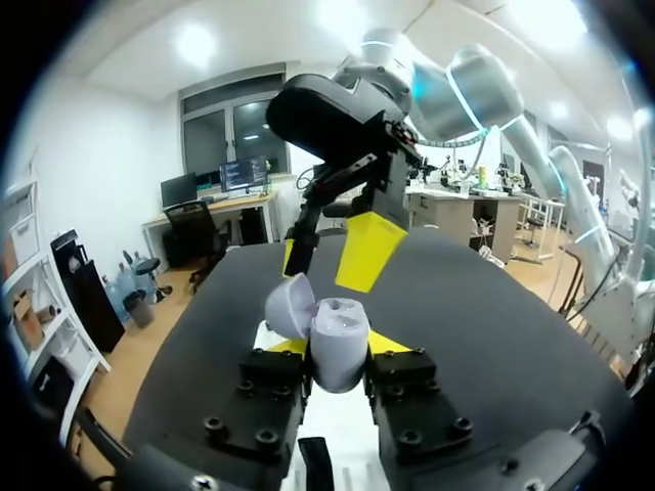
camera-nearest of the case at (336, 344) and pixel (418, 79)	the case at (336, 344)
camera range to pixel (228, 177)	2.132 meters
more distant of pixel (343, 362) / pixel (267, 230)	pixel (267, 230)
